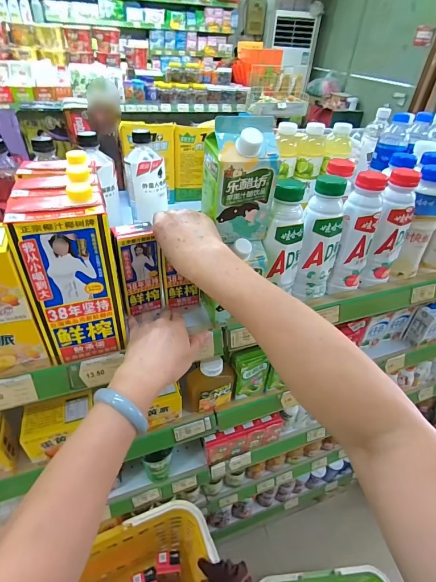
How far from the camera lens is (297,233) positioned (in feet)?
1.408

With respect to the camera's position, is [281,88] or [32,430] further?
[281,88]

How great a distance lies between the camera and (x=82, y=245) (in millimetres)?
333

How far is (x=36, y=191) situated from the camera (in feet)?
1.164

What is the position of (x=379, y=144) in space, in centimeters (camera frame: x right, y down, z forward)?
(35.8, -32.3, 70.9)

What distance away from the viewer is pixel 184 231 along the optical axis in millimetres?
365

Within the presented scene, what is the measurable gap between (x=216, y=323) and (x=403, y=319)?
0.544m

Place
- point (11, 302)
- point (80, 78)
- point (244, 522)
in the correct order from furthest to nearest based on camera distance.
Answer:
point (80, 78) → point (244, 522) → point (11, 302)

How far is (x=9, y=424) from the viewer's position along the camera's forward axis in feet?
1.709

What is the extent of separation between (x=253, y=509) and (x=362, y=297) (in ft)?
3.345

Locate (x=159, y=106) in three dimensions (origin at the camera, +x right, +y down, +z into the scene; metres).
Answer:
(-0.343, -1.072, 1.866)

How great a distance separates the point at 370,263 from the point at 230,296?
32.7 cm

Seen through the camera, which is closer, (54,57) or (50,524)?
(50,524)

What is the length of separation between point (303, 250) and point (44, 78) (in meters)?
1.959

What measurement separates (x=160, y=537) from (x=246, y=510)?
1.363 feet

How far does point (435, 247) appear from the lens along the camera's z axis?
0.567 meters

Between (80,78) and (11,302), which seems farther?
(80,78)

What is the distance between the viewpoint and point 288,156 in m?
0.728

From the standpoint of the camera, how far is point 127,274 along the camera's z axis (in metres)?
0.442

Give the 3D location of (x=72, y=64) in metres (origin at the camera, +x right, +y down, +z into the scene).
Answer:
(-0.790, -1.229, 1.740)

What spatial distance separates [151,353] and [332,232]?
29.2 centimetres

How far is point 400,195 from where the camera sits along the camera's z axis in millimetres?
476

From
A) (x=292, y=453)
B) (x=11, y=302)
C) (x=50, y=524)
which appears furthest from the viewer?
(x=292, y=453)
